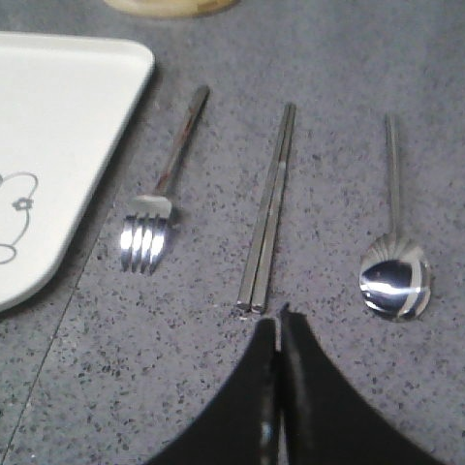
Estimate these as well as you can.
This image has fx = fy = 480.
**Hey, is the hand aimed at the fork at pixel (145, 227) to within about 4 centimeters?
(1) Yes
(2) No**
(2) No

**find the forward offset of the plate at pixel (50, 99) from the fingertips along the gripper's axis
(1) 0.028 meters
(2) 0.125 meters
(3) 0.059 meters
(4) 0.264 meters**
(4) 0.264 meters

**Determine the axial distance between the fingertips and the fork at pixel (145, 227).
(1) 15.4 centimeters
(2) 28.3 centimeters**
(1) 15.4 centimeters

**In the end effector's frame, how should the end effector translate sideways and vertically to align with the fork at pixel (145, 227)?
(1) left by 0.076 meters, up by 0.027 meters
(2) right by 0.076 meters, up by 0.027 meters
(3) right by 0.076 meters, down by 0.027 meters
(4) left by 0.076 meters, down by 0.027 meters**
(4) left by 0.076 meters, down by 0.027 meters

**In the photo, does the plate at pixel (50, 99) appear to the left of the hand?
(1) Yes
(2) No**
(1) Yes

